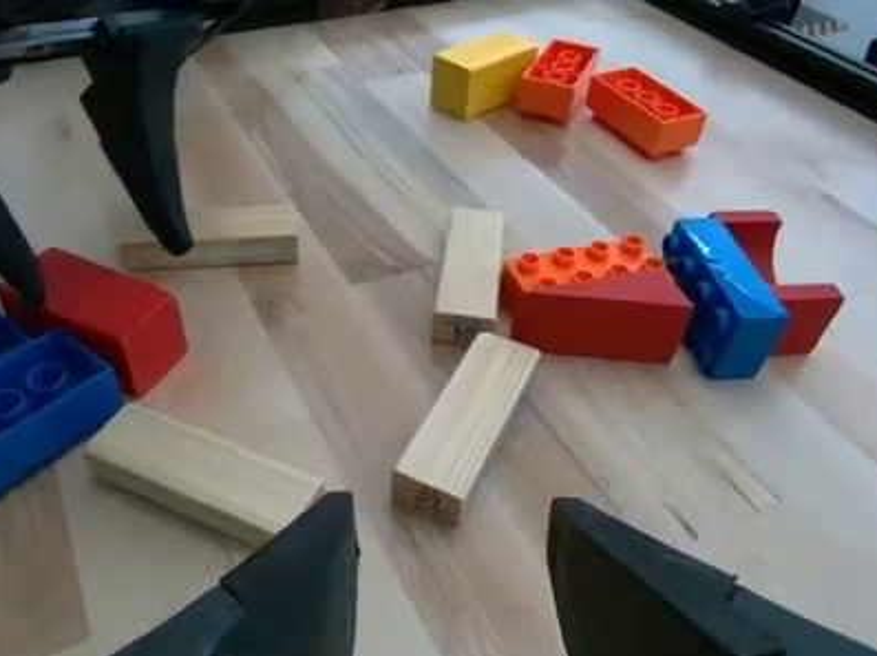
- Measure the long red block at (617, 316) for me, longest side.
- 63 millimetres
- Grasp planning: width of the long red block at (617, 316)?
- 30 millimetres
